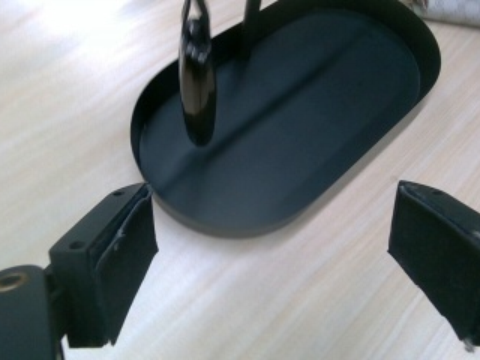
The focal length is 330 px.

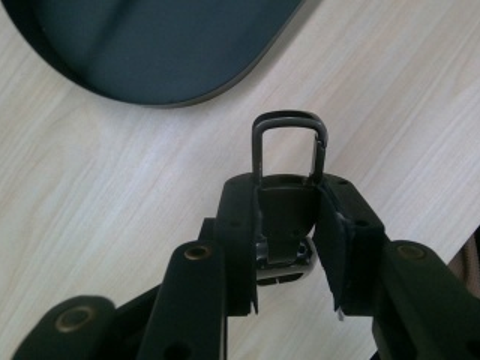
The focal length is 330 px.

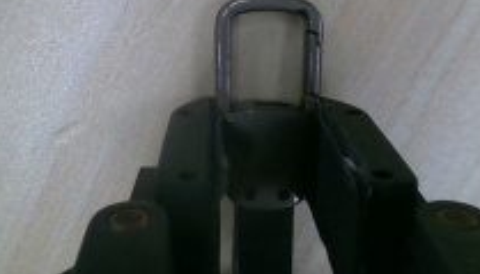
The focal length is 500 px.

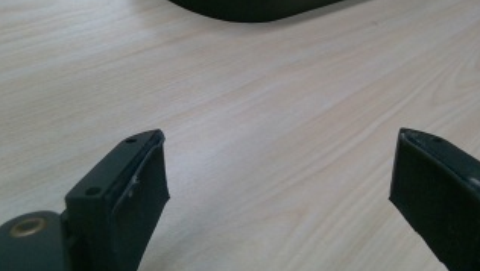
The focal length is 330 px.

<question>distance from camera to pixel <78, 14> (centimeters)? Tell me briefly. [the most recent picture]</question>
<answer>About 18.6 cm from the camera.</answer>
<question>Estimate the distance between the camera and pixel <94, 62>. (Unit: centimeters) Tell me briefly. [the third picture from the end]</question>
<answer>19.7 cm, roughly.</answer>
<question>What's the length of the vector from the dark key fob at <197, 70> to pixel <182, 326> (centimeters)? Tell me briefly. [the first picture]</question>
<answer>approx 15.6 cm</answer>
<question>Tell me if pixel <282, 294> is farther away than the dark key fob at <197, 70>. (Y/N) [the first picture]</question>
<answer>Y</answer>
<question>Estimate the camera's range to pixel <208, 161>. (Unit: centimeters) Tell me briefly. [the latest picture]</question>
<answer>About 16.4 cm.</answer>
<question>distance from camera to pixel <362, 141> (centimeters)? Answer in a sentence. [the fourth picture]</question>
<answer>The camera is 19.7 cm from pixel <362, 141>.</answer>
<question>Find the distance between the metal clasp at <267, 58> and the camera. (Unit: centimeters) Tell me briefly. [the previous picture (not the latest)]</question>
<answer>Maybe 9.3 cm.</answer>
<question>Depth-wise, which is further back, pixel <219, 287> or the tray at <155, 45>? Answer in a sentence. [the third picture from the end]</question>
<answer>That's the tray at <155, 45>.</answer>
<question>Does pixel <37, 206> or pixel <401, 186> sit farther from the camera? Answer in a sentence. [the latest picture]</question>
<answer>The more distant is pixel <37, 206>.</answer>
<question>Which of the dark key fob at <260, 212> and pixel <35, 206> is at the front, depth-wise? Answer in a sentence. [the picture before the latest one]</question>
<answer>The nearer one is the dark key fob at <260, 212>.</answer>
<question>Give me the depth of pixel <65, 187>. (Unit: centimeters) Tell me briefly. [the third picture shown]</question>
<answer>Around 11.2 cm.</answer>
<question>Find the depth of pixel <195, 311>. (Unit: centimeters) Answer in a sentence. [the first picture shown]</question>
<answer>It's 21.2 cm away.</answer>
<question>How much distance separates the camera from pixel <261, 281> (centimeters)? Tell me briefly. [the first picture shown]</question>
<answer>About 22.4 cm from the camera.</answer>
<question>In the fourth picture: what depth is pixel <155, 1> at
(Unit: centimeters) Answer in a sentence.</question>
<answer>I'd say 20.8 cm.</answer>
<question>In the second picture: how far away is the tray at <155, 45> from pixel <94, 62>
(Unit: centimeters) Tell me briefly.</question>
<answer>approx 3.7 cm</answer>
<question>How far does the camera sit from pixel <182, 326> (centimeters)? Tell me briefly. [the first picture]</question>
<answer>Looks like 20.8 cm.</answer>
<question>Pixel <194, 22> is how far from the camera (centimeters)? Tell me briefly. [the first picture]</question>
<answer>Close to 15.8 cm.</answer>
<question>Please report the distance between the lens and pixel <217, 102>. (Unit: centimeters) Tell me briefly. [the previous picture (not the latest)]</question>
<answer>About 9.4 cm from the camera.</answer>
